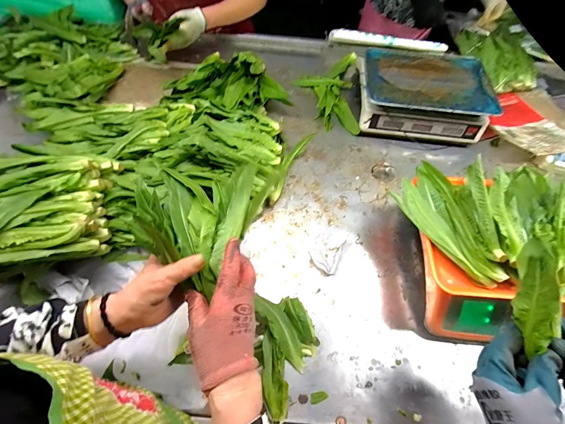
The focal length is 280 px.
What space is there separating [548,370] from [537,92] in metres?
0.921

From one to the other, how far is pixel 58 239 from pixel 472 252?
66.8cm

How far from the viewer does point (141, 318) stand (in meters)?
0.333

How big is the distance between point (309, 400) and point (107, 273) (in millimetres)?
426

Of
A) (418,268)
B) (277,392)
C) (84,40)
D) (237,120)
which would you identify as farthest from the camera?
(84,40)

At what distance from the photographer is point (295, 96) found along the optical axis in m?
0.840

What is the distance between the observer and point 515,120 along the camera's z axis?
826 mm

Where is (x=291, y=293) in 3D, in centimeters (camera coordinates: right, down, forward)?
(1.7, 15.9, 54.2)

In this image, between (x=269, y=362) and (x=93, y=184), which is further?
(x=93, y=184)

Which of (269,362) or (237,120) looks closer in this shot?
(269,362)

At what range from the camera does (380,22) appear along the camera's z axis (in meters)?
1.123

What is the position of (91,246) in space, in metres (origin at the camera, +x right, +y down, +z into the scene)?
(-0.326, 0.059, 0.474)

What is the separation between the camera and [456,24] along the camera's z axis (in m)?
0.922

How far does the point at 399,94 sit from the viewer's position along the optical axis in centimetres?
71.2

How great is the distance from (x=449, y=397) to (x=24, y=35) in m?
1.340

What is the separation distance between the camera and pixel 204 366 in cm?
29.0

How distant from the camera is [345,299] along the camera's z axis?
1.781 ft

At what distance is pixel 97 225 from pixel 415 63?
0.867 metres

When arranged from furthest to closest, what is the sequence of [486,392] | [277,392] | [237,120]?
[237,120] → [277,392] → [486,392]

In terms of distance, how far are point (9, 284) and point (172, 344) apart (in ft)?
1.142

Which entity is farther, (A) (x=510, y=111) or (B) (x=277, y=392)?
(A) (x=510, y=111)

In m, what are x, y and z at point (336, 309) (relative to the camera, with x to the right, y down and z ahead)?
(0.103, 0.187, 0.532)

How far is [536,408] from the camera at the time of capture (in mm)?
280
